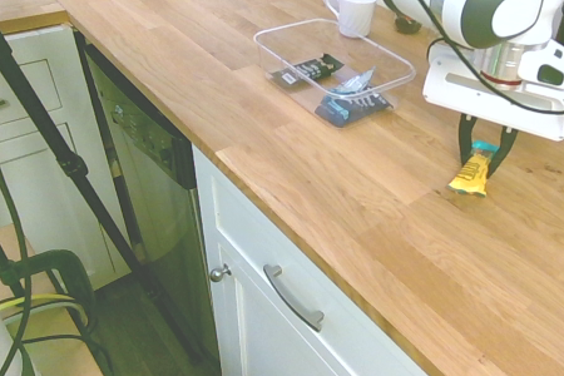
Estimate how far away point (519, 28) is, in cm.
50.6
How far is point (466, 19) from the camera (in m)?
0.482
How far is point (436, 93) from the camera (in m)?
0.673
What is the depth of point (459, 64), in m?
0.636
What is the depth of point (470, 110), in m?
0.662
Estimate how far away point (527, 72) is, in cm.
57.7
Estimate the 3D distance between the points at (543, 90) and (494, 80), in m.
0.059
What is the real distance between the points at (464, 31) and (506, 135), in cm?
21.8
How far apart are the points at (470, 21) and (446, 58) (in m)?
0.159
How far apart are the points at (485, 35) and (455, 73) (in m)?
0.156
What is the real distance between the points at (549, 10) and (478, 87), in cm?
13.3
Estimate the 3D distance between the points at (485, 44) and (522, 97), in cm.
14.3
